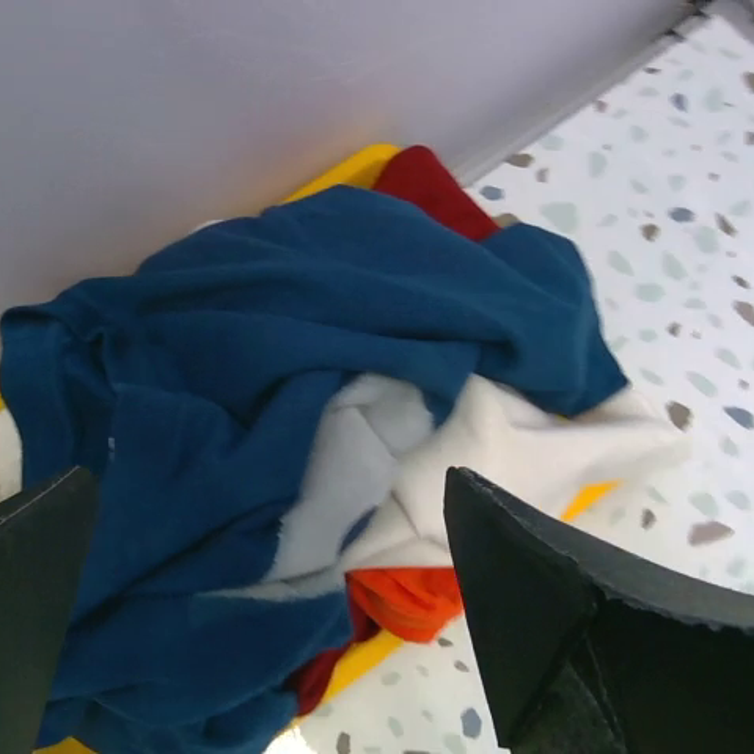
**From the tips of the fingers, how far forward along the approach axis is the navy cloth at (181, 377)? Answer in inches. No need to be exact. Number only.**
3

**Does the navy cloth lie left or right of the jaws?**
left

